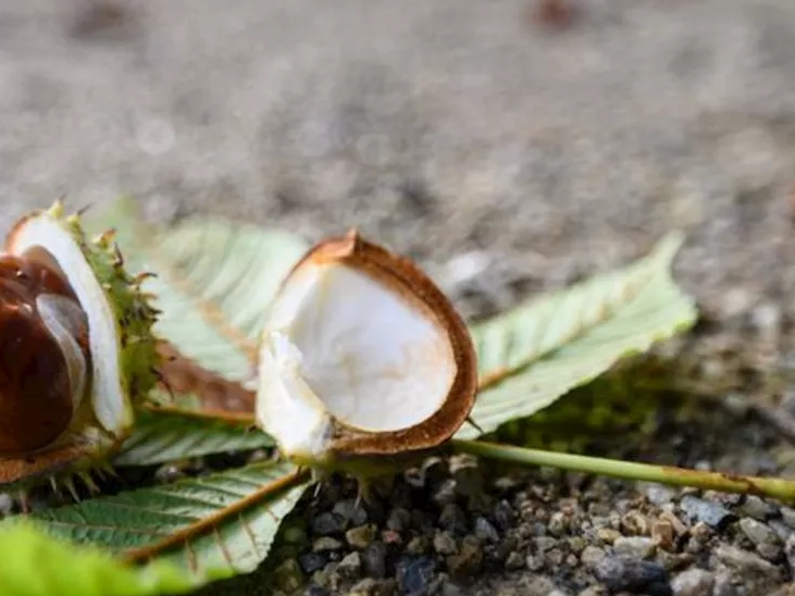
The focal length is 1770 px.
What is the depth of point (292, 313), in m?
0.30
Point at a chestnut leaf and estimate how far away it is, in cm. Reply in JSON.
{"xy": [8, 557], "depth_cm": 22.8}
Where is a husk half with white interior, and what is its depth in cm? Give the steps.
Pixel: (108, 359)
Endpoints: (22, 484), (111, 236)
Size in pixels = sqrt((111 - 22)**2 + (484 - 236)**2) = 263 px
Physical size ~ 4.2 cm
Depth = focal length * physical size / size in pixels = 1770 * 4.2 / 263 = 28.3 cm
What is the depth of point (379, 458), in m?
0.27
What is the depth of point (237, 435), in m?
0.30
